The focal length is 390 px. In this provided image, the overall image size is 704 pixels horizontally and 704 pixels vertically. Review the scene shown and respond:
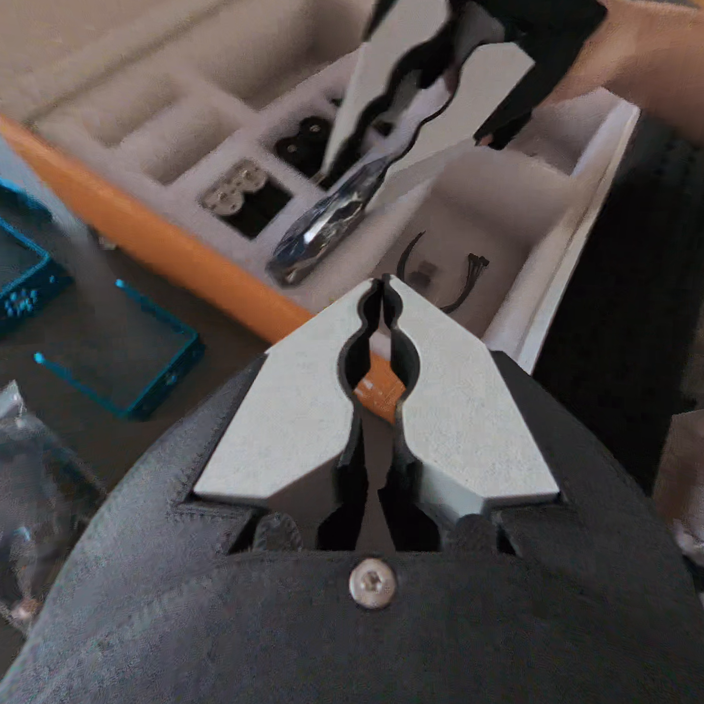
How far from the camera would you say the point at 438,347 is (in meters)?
0.096

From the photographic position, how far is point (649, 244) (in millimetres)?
288

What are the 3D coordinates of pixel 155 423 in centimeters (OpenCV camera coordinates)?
(-11.0, 3.8, 23.7)

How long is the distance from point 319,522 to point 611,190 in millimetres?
384

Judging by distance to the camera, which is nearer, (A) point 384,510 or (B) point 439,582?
(B) point 439,582

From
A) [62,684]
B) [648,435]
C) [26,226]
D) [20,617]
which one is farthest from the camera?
[26,226]

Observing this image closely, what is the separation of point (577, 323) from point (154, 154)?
28.5 centimetres

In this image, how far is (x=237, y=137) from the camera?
214mm

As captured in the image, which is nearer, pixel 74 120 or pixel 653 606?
pixel 653 606

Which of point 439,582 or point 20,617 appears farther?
point 20,617

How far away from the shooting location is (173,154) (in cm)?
21.2

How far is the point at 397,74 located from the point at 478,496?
194 mm

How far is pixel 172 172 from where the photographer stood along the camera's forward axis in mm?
214

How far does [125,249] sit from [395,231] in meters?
0.173

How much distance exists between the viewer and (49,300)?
251mm

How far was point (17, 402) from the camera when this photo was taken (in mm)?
221

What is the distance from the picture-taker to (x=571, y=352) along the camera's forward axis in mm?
251

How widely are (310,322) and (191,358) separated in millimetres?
155

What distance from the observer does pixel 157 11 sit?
0.725 ft

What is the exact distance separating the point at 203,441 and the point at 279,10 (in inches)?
12.59

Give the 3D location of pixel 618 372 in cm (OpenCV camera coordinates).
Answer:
(18.3, 1.3, 25.0)

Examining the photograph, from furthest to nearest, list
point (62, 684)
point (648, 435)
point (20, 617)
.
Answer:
point (648, 435) > point (20, 617) > point (62, 684)

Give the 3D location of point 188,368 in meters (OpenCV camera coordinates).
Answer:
(-0.095, 0.008, 0.241)
